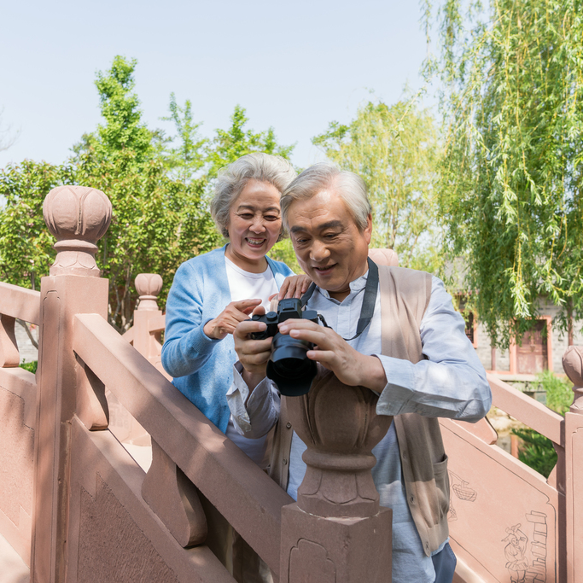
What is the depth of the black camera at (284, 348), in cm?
106.6
